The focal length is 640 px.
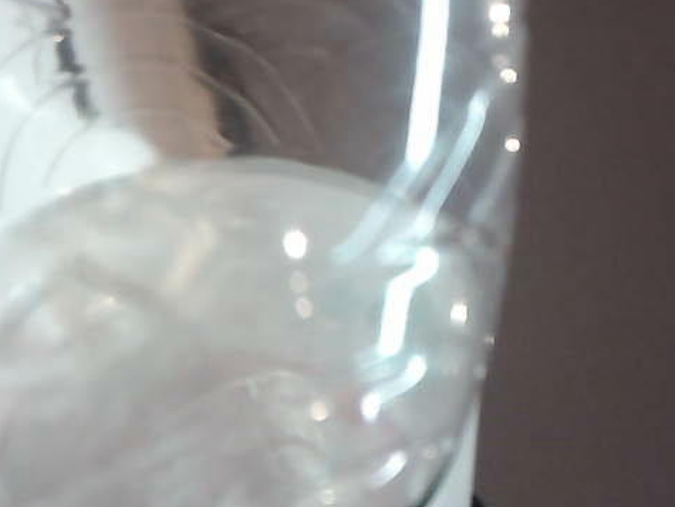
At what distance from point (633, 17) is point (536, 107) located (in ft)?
0.197

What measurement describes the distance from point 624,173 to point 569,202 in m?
0.029

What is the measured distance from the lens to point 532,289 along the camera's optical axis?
35.3 centimetres

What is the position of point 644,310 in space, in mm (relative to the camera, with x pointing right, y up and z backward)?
(155, -28, -338)

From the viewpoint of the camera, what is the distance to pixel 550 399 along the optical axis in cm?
35.9

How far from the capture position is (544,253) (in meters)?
0.349

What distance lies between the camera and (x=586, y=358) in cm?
35.0

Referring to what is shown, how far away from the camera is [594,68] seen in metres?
0.328

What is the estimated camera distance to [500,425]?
36.9cm

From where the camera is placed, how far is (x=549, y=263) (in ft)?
1.144

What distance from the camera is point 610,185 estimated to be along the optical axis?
1.096ft

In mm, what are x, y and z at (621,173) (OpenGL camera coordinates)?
(143, 40, -332)

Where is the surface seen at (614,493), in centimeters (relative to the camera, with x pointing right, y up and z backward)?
(14.5, -12.6, -35.5)

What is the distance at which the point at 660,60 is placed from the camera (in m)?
0.318

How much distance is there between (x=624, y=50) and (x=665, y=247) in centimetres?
10.0

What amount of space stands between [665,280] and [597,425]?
8.4 cm

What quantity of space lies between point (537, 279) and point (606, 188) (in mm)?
58

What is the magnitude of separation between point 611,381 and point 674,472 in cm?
5.4
